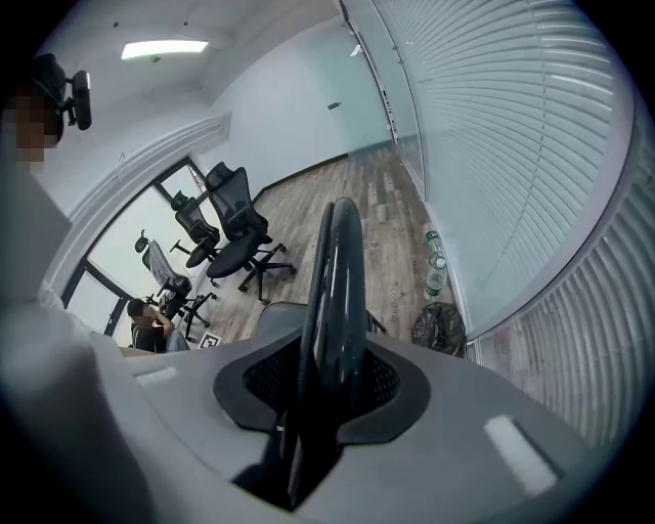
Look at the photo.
<question>Could you estimate how far the point at [343, 145] is from the camera, in feet? Answer in a sentence.</question>
<answer>The image puts the point at [343, 145] at a depth of 8.4 ft.</answer>
<question>Could you estimate how far the point at [434, 315] is from the camera, in feet? Answer in a sentence.</question>
<answer>The image puts the point at [434, 315] at a depth of 1.7 ft.</answer>
<question>Could you estimate how far the point at [224, 183] is from the camera, in feet? Answer in a sentence.</question>
<answer>The image puts the point at [224, 183] at a depth of 3.9 ft.</answer>
<question>Could you estimate how far the point at [305, 228] is from the camera, in feet? Answer in a sentence.</question>
<answer>The image puts the point at [305, 228] at a depth of 5.7 ft.</answer>
<question>Could you estimate how far the point at [381, 127] is from the camera, in feet? Answer in a sentence.</question>
<answer>The image puts the point at [381, 127] at a depth of 7.1 ft.</answer>
